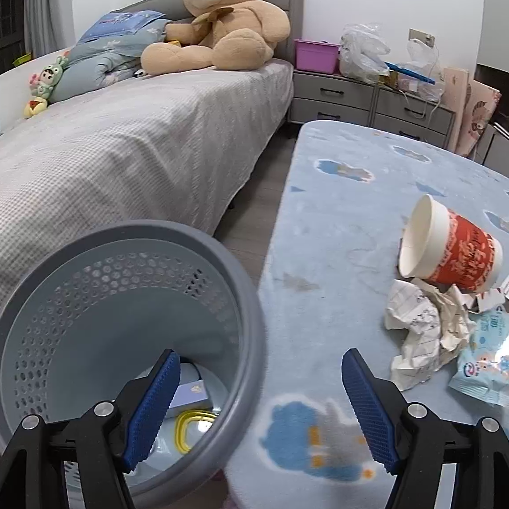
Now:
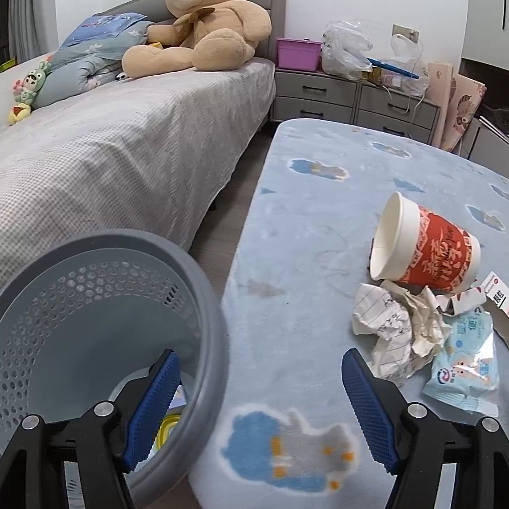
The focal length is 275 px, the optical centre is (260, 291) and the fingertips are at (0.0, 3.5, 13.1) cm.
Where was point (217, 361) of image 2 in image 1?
[257, 352]
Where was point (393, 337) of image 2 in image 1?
[425, 330]
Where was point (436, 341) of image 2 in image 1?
[462, 336]
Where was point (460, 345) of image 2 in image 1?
[483, 341]
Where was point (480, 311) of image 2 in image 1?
[501, 310]
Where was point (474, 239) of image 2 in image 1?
[496, 242]
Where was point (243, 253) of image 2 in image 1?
[277, 248]
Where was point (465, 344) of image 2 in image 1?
[487, 340]
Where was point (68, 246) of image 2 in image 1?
[93, 236]
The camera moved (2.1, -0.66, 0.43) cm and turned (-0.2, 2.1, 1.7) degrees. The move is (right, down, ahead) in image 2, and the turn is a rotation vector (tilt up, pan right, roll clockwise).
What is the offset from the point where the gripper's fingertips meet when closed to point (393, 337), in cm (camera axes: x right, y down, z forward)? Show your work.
Match in image 1: (425, 330)
Lens distortion: too large to triangulate
Depth by eye ≈ 16.2 cm
Right of the camera ≈ 8.7 cm
Down from the camera ≈ 3.0 cm
From the fingertips = (right, down, depth) - fingertips = (8.7, 3.0, 16.2) - (0.0, 3.5, 13.1) = (8.7, -0.5, 3.1) cm
Between the fingers? no
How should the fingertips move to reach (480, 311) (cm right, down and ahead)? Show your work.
Match in image 1: (501, 310)
Lens distortion: too large to triangulate
Depth by eye ≈ 16.3 cm
Right of the camera ≈ 17.1 cm
Down from the camera ≈ 1.6 cm
From the fingertips = (right, down, depth) - fingertips = (17.1, 1.6, 16.3) - (0.0, 3.5, 13.1) = (17.1, -1.9, 3.2) cm
Between the fingers? no
